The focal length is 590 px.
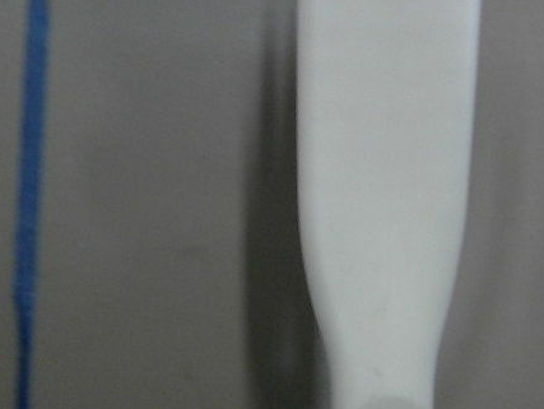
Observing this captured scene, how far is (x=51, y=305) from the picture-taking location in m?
0.271

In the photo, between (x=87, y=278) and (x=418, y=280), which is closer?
(x=418, y=280)

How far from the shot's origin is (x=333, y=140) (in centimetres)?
11.9

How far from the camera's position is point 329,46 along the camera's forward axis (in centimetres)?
11.7

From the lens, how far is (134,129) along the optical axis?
0.261m

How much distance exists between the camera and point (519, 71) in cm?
24.4

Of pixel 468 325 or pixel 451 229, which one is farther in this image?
pixel 468 325

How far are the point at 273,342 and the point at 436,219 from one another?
0.528ft

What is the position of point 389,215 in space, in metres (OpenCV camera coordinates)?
(0.024, 0.002, 0.120)

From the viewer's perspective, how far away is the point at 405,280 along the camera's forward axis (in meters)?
0.120

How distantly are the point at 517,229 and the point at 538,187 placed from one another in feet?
0.067

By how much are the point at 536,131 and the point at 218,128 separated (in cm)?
13.9

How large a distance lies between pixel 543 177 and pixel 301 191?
16.8 centimetres

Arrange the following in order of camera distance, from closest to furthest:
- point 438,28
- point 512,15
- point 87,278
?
point 438,28 < point 512,15 < point 87,278

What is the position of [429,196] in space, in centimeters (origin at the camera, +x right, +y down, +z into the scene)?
(3.3, -0.2, 11.9)

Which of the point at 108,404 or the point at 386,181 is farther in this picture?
the point at 108,404

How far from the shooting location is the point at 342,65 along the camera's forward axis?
117mm

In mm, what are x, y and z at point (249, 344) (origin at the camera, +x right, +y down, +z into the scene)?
(-10, 63, 267)

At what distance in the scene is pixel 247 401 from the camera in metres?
0.268

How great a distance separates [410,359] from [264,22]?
176 millimetres

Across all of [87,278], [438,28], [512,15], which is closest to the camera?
[438,28]

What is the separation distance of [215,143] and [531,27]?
0.478 feet

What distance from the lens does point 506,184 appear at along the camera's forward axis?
0.250m
